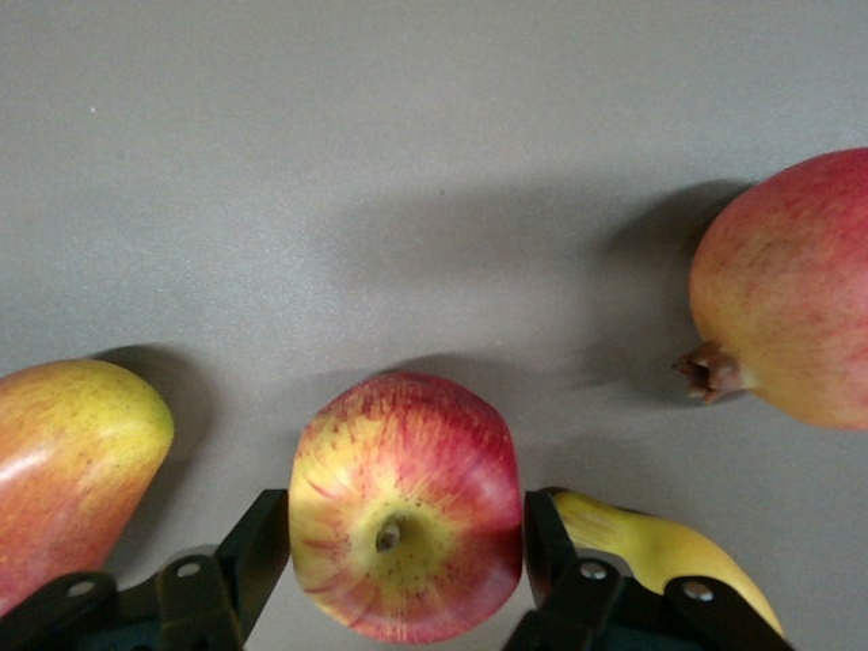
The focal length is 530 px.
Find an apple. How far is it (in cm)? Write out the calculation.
Position in the image: (404, 494)
Edge pixels: (289, 507), (521, 507)
Size in pixels = 521 - 289 = 232 px
Real size ≈ 6.0 cm
Distance = focal length * real size / size in pixels = 530 * 6.0 / 232 = 13.7 cm
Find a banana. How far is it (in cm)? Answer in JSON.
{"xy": [661, 549], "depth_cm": 17.4}
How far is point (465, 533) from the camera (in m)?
0.13
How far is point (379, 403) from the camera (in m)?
0.14
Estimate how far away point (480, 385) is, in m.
0.19
